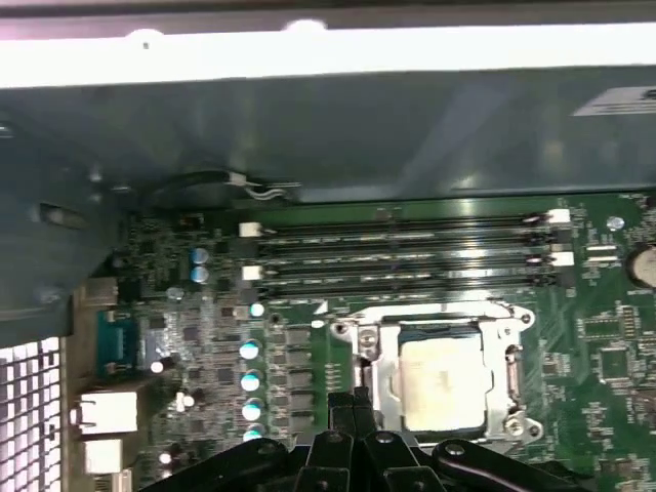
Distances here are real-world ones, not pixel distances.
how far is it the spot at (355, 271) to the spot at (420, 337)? ~0.045 m.
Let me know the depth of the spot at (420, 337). ~0.198 m.
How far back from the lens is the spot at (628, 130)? ~0.122 m.
